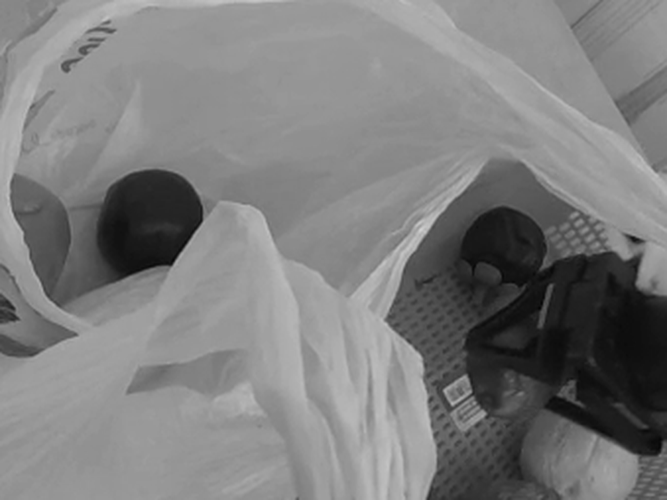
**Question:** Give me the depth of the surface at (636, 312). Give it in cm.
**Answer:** about 38 centimetres

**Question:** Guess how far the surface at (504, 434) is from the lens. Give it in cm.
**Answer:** about 53 centimetres

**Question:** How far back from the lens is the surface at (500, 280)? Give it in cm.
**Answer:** about 55 centimetres

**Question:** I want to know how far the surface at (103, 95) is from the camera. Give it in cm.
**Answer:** about 47 centimetres

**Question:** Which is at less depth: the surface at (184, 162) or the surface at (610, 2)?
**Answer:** the surface at (184, 162)

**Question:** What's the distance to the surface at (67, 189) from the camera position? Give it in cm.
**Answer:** about 46 centimetres

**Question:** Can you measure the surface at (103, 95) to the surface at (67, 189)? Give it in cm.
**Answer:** about 6 centimetres

